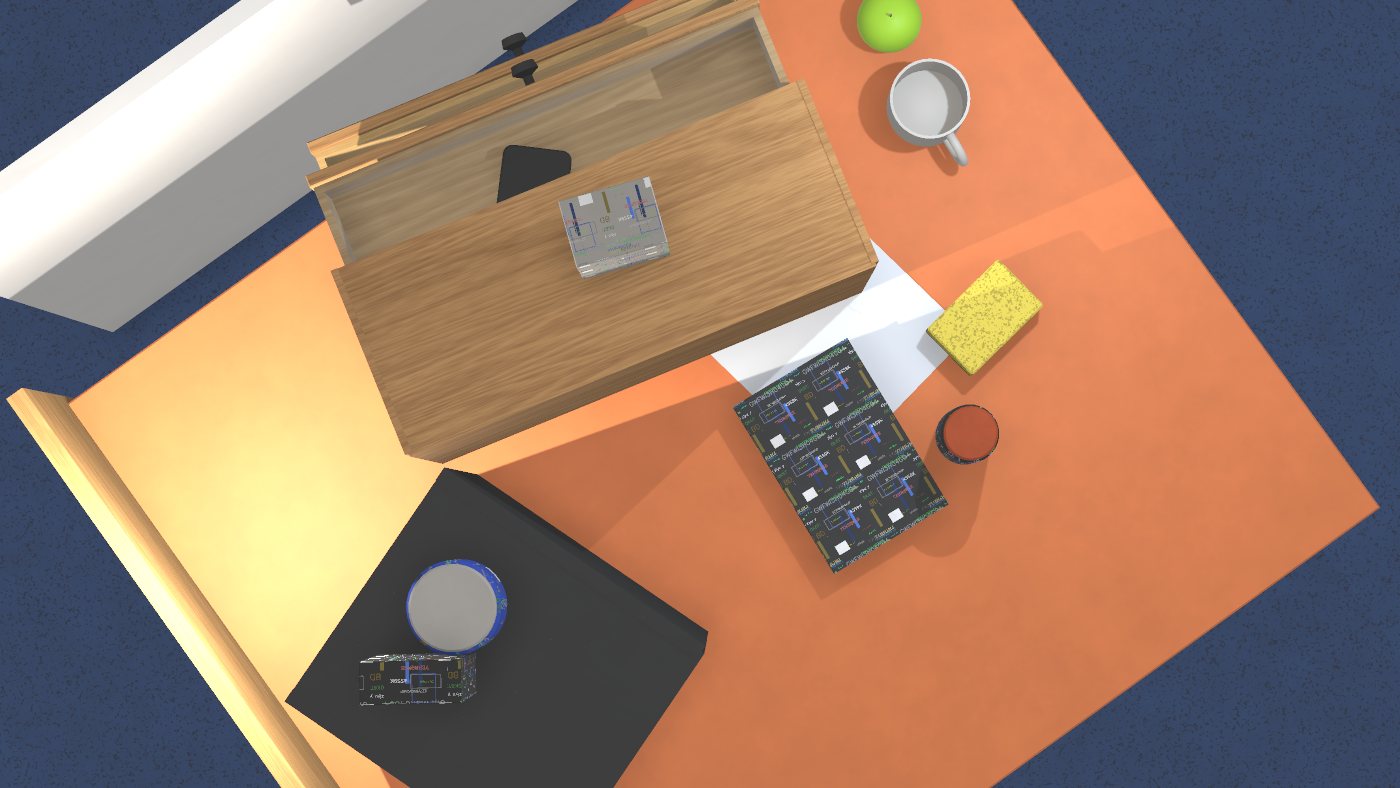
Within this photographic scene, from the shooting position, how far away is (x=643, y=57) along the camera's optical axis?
346.5 cm

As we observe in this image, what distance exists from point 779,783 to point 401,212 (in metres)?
0.771

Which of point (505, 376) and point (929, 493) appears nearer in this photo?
point (505, 376)

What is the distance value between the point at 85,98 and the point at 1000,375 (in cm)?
156.9

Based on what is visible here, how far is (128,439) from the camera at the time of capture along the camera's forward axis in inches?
150.64

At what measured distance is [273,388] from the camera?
3.827 metres

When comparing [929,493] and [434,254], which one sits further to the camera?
[929,493]

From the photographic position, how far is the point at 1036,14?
15.706 ft

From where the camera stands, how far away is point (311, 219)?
4.785 metres

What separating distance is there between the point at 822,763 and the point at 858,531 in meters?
0.257

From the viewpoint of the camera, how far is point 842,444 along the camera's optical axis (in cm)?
378.9

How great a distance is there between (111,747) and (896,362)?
1.475m

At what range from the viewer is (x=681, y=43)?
3466 millimetres

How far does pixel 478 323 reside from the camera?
3.431m

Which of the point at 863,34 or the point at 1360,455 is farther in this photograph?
the point at 1360,455

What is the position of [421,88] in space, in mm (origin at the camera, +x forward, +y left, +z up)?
(4619, 368, 403)

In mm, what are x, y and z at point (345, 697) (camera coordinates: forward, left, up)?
(3367, 341, -292)
